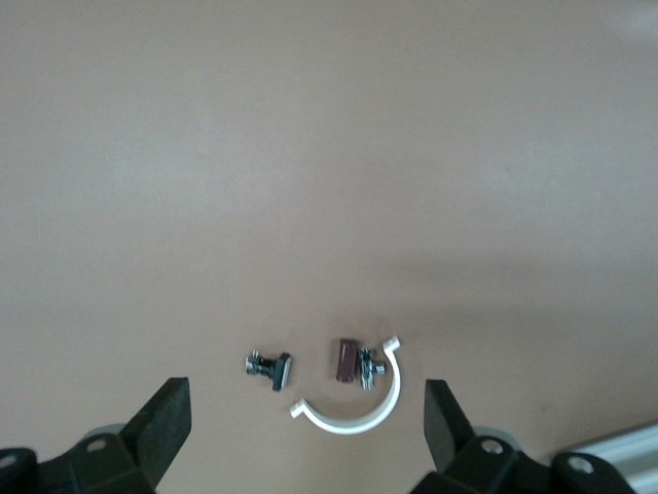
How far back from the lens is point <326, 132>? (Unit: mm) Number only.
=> 578
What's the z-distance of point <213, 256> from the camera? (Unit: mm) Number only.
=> 593
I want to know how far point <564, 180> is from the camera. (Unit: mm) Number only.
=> 593
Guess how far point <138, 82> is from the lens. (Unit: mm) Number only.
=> 564
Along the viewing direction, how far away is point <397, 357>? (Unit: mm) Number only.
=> 616
